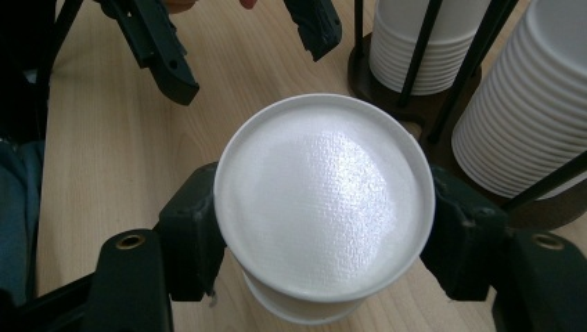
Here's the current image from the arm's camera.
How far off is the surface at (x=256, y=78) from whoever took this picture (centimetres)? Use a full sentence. From the lens, the surface at (x=256, y=78) is about 28.3 cm away.
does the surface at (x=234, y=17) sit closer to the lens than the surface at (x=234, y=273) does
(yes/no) No.
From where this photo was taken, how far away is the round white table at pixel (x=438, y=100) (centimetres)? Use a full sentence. No round white table in view, so I can't say.
